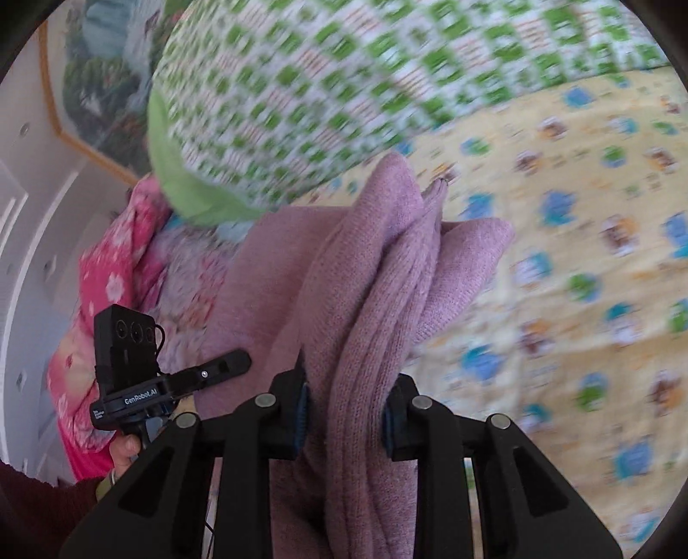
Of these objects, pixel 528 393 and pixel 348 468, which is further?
pixel 528 393

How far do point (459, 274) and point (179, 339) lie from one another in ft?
2.08

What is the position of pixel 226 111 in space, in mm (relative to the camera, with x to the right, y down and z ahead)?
(-170, -260, 307)

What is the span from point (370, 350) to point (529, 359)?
0.15 meters

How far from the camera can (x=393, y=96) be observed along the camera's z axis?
0.25m

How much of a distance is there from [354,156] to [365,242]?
314 millimetres

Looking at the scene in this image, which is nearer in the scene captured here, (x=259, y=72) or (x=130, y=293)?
(x=259, y=72)

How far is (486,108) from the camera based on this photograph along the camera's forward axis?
21.2 cm

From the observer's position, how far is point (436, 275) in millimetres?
112

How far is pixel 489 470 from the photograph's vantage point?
0.05 meters

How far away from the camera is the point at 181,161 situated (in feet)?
1.43

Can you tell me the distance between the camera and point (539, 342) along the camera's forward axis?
0.15m

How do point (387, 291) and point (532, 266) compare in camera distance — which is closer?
point (387, 291)

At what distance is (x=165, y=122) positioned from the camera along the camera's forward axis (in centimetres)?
39.4

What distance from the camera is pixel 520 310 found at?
0.17 meters

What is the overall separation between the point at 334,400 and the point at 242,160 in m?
0.45

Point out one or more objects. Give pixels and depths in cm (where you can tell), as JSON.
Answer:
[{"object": "knitted garment", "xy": [379, 275], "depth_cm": 9.6}, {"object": "pink flowered blanket", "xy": [112, 275]}, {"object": "dark red sleeve", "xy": [39, 508]}]

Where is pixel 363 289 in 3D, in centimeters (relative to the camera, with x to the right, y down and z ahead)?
(0.8, 0.1, 9.3)
